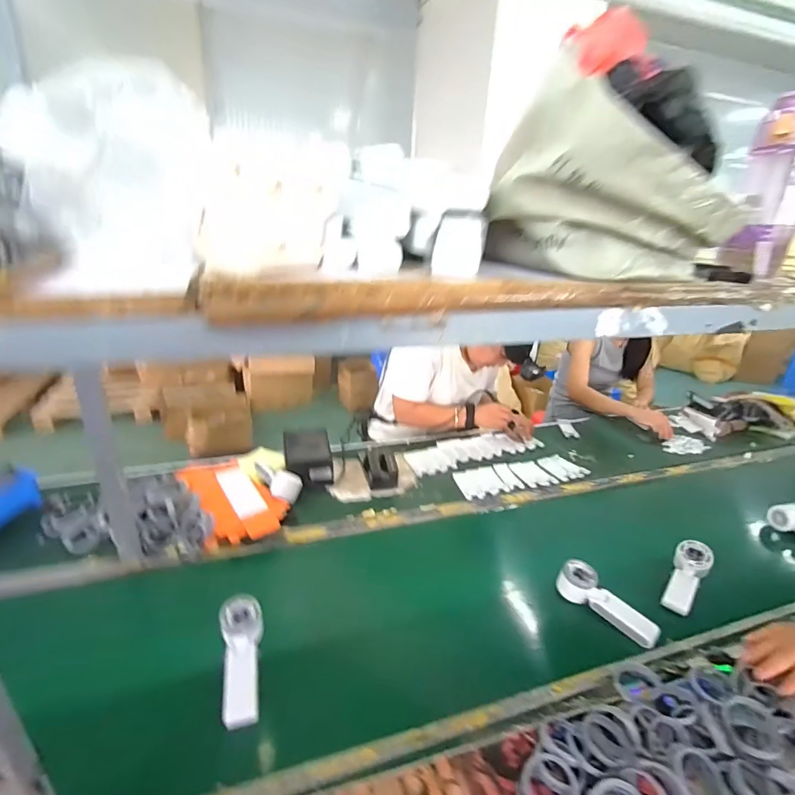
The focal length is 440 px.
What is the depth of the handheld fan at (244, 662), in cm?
63.2
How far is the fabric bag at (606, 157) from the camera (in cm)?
39.7
